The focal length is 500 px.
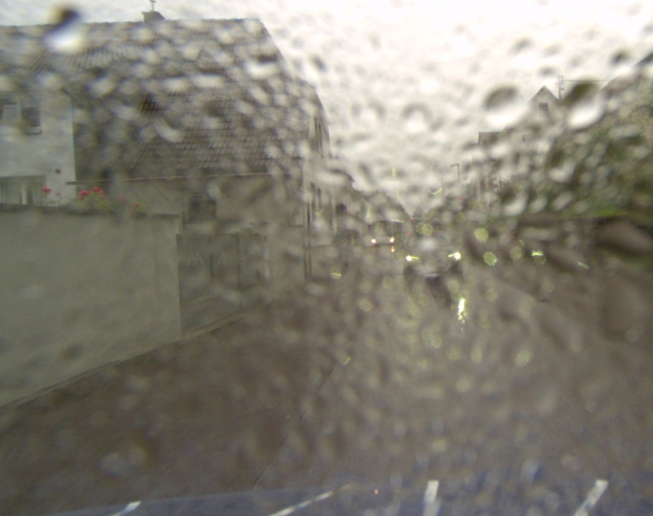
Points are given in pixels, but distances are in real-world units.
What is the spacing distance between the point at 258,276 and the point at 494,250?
1835 cm

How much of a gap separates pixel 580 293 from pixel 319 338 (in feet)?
18.7

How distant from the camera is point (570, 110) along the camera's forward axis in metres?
34.1

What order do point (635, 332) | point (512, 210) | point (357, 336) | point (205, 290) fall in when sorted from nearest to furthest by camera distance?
1. point (635, 332)
2. point (357, 336)
3. point (205, 290)
4. point (512, 210)

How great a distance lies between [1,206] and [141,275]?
958cm

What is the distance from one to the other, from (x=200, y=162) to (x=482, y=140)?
1157 inches

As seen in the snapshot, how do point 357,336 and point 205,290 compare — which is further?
point 205,290

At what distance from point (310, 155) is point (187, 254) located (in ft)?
28.6

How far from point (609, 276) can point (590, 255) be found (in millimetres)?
1332

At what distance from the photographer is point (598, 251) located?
12428 millimetres

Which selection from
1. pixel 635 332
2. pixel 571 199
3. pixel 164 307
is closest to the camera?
pixel 635 332

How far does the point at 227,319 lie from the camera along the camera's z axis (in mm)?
9684

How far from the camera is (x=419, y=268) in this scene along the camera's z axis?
1414cm

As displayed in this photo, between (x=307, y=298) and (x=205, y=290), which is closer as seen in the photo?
(x=205, y=290)

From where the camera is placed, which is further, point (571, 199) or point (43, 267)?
point (571, 199)

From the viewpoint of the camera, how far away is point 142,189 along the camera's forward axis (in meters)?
15.8

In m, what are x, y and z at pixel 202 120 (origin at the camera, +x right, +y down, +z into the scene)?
(-3.54, -4.26, 16.34)

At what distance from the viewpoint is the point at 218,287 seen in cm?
951

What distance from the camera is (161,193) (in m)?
15.2

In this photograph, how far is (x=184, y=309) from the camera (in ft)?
27.3

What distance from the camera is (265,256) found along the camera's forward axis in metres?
11.7

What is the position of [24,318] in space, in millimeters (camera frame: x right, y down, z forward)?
(-2648, 535, 5352)

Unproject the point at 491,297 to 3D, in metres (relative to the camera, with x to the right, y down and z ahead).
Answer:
(3.73, 0.90, 10.66)
